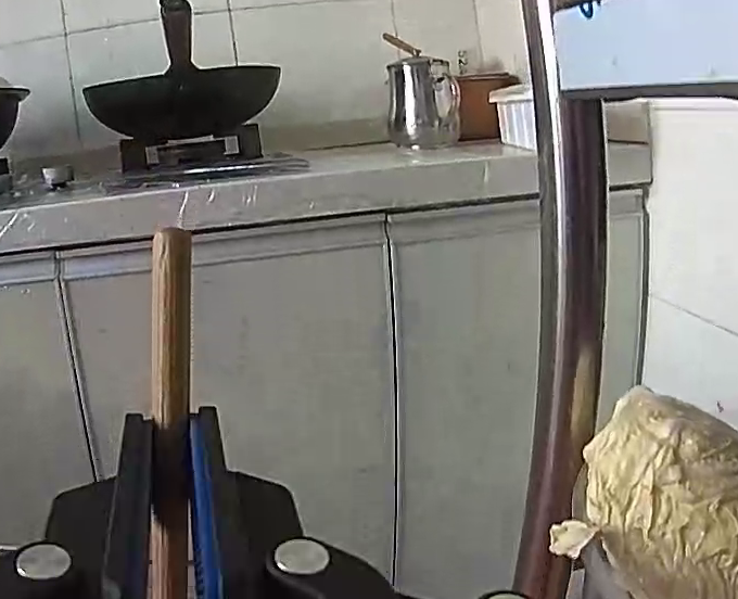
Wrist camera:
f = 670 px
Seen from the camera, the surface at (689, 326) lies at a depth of 31.8 inches.
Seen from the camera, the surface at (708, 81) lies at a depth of 8.0 inches.
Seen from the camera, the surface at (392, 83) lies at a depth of 40.9 inches.
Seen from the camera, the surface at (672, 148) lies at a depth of 31.2 inches.
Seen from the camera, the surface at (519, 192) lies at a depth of 31.6 inches.
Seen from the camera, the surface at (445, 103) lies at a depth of 40.0 inches.
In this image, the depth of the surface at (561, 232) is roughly 13.2 inches.
